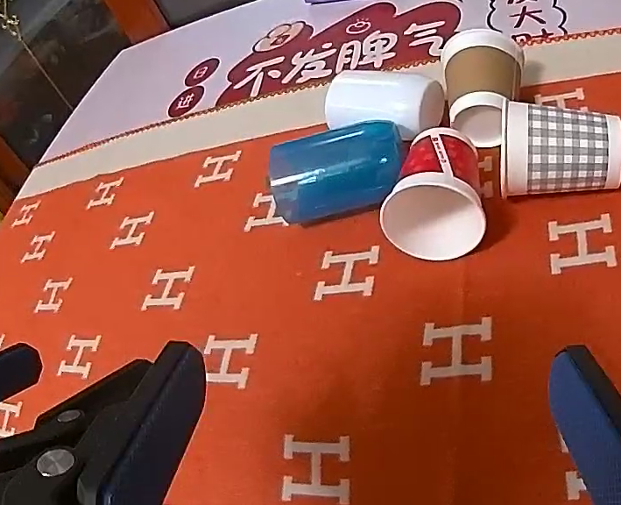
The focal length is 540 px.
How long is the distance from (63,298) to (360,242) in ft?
1.143

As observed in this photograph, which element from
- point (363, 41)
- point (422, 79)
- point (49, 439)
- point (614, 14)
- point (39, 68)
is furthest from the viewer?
point (39, 68)

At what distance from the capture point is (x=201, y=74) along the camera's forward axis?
2.496 ft

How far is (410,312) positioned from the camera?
378 mm

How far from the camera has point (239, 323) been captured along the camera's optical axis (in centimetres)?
43.5

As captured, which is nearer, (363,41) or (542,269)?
(542,269)

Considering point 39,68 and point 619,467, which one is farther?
point 39,68

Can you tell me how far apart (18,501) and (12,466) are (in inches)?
1.56

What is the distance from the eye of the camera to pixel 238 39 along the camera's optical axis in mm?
790

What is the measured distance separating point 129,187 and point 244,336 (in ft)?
1.015

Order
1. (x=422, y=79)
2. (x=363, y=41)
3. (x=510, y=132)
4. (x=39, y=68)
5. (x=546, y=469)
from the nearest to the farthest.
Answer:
(x=546, y=469), (x=510, y=132), (x=422, y=79), (x=363, y=41), (x=39, y=68)

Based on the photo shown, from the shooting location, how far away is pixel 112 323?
50.1 centimetres

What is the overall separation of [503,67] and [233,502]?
1.309 feet

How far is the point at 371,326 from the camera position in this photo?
38.3cm

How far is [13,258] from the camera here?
26.42 inches

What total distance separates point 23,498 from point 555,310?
329 mm

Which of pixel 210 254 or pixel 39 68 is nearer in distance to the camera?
pixel 210 254

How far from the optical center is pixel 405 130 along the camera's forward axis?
448 millimetres

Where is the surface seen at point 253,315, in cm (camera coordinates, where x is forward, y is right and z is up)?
(43.6, -4.6, -5.1)

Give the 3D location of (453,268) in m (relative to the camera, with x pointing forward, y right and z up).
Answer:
(0.384, 0.103, -0.012)

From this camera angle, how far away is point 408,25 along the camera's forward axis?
622 millimetres

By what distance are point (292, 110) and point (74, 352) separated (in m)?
0.350

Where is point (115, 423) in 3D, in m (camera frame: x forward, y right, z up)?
(0.095, -0.038, -0.033)
